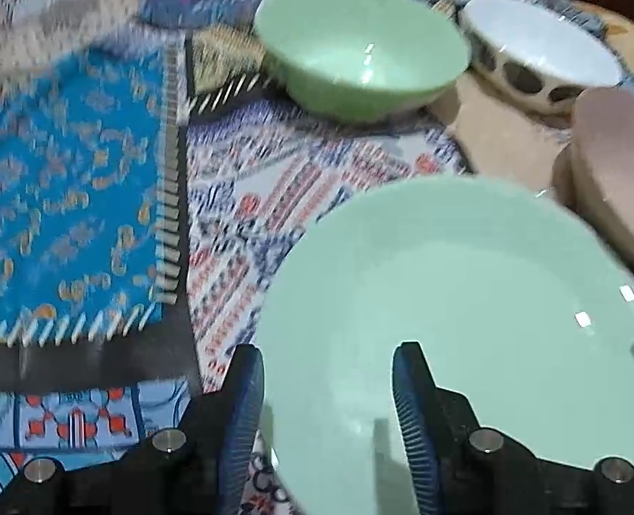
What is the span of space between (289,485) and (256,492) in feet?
0.114

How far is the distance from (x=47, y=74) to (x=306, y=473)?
0.345 m

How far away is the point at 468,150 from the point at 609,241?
0.104 meters

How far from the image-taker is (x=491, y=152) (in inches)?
10.40

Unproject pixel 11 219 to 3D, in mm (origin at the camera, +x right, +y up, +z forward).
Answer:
(-196, 23, 235)

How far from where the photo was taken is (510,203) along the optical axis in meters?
0.213

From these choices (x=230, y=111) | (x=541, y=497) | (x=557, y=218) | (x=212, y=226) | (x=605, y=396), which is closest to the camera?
(x=541, y=497)

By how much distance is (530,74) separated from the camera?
0.276 m

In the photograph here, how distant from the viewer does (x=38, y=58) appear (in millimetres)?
429

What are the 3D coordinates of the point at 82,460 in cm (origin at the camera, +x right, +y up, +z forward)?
(-11.0, -9.5, 17.1)

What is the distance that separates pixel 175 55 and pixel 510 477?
36.5 cm

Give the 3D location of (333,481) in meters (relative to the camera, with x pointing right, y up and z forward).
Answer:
(0.005, -0.080, 0.144)

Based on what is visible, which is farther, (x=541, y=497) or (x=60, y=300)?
(x=60, y=300)

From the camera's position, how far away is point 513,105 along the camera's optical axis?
0.309m

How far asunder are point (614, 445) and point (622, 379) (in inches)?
1.35

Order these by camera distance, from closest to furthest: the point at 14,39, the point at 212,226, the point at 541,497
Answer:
the point at 541,497, the point at 212,226, the point at 14,39

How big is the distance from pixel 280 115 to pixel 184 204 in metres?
0.087

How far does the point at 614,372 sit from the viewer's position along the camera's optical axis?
0.562 feet

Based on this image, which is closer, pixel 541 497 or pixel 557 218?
pixel 541 497

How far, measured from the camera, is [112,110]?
0.977ft

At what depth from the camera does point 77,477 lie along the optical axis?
0.233 feet

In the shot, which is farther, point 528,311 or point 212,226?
point 212,226

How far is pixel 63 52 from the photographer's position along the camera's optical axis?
0.442 metres
